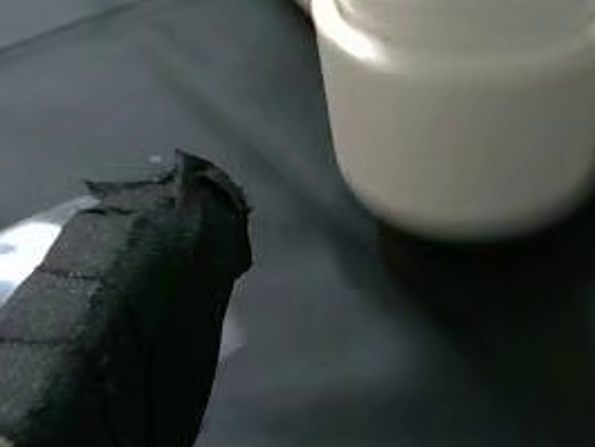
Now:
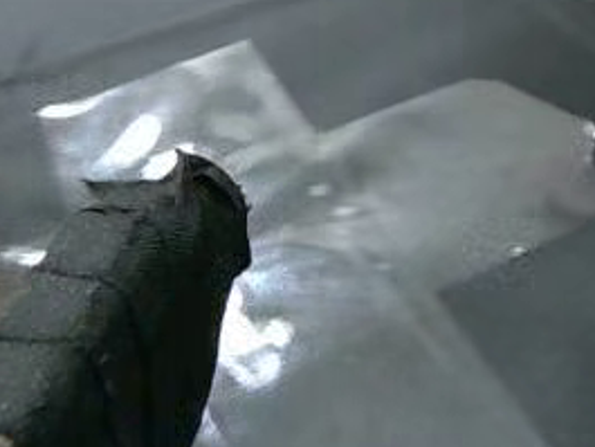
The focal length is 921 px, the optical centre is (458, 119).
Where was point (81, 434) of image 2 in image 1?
on the gripper
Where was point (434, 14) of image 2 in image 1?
[45, 123]
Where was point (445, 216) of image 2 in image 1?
out of view
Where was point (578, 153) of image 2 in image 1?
hidden
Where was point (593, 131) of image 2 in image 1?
hidden
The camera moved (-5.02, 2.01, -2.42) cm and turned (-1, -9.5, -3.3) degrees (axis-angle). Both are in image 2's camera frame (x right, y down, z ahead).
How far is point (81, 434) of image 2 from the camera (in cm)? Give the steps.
Match in image 1: it moves with the camera, so can't triangulate
Depth ≈ 6.7 cm
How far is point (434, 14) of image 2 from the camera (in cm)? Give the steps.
Match in image 1: (45, 123)
Lens distortion: small
Corrected for the turn = (45, 123) rotated by (1, 9.5, 3.3) degrees = (218, 89)
Shift in x = 218 - 434 = -216 px
Pixels from centre = 218 - 458 = -240 px
Depth = (focal length · move right - pixels from centre · move ahead) / shift = (921 · (-5.02) - (-240) · (-2.42)) / (-216) = (-4623.42 - 580.8) / (-216) = -5204.22 / (-216) = 24.1 cm
